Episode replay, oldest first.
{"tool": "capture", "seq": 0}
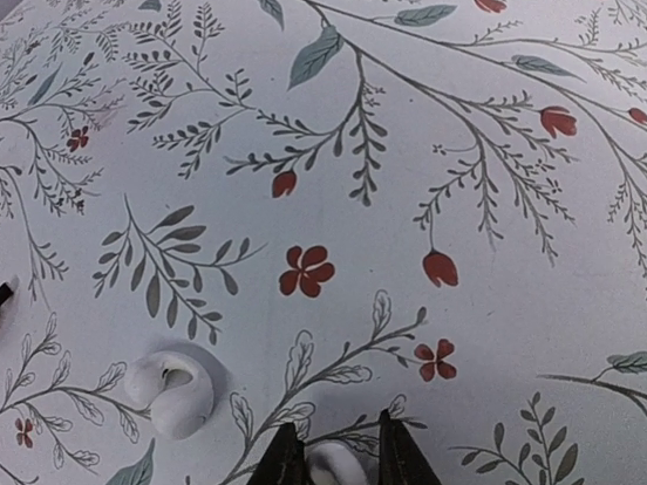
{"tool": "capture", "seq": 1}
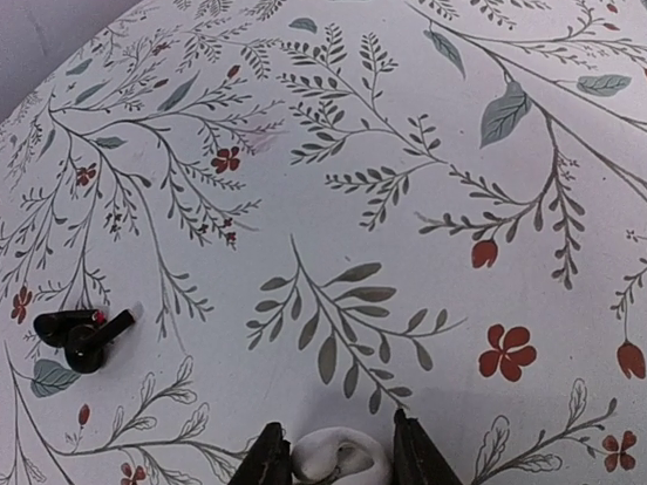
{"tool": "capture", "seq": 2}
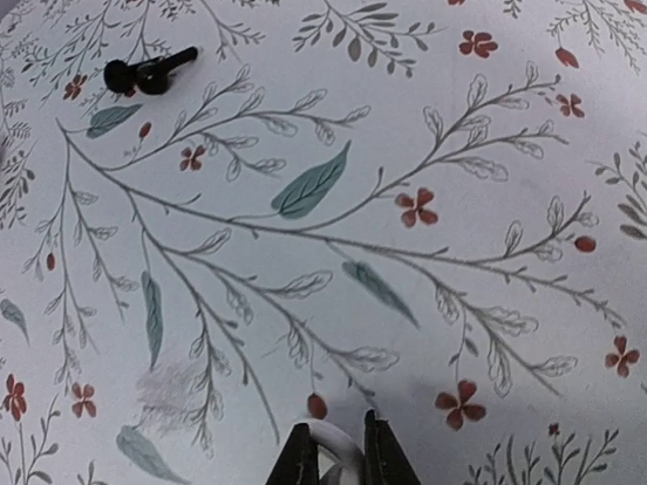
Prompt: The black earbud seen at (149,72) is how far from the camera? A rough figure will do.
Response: ~0.16 meters

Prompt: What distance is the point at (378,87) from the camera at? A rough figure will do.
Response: ~0.14 meters

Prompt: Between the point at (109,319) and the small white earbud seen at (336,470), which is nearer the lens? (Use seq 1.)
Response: the small white earbud seen at (336,470)

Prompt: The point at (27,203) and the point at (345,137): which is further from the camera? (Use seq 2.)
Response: the point at (27,203)

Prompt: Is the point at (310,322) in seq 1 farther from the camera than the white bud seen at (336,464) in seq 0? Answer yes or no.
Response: yes

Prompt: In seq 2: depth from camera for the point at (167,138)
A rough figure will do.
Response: ~0.15 meters

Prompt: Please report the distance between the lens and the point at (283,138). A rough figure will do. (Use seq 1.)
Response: ~0.16 meters

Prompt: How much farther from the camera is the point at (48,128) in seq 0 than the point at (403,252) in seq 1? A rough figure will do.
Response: 0.04 meters

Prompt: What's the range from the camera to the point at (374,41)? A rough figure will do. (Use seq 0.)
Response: ~0.15 meters

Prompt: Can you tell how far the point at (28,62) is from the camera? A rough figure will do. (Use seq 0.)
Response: ~0.20 meters

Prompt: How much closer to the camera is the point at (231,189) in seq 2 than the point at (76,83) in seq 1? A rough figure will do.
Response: 0.11 meters

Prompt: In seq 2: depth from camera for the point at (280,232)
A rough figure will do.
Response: ~0.13 meters

